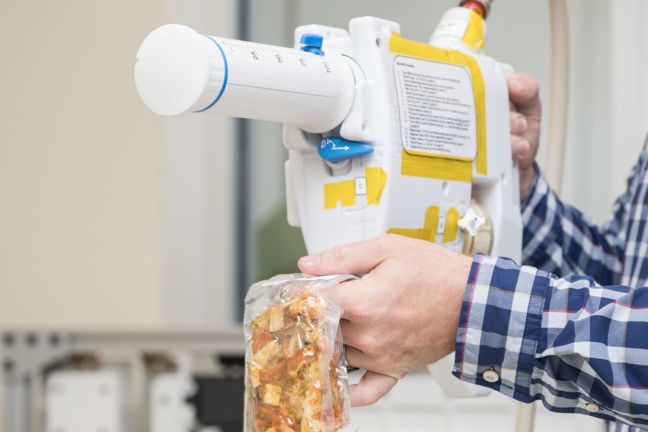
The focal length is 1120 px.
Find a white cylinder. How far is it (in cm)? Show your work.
Location: (241, 79)
Opposite edges: (135, 66), (352, 96)
Size in pixels = √((352 - 135)² + (96 - 66)²) = 219 px
Physical size ≈ 13.1 cm
Depth = focal length · physical size / size in pixels = 1120 · 13.1 / 219 = 67.0 cm
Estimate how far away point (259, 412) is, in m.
0.70
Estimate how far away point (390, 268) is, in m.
0.69
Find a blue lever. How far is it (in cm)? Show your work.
Location: (341, 149)
Opposite edges: (319, 149), (372, 150)
Size in pixels = √((372 - 319)² + (150 - 149)²) = 53 px
Physical size ≈ 3.5 cm
Depth = focal length · physical size / size in pixels = 1120 · 3.5 / 53 = 74.0 cm
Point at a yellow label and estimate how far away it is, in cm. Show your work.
Location: (478, 89)
Opposite edges: (436, 47), (453, 180)
Size in pixels = √((453 - 436)² + (180 - 47)²) = 134 px
Physical size ≈ 9.2 cm
Depth = focal length · physical size / size in pixels = 1120 · 9.2 / 134 = 76.9 cm
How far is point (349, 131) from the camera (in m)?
0.72
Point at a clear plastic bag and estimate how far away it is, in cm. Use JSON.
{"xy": [294, 370], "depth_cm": 68.6}
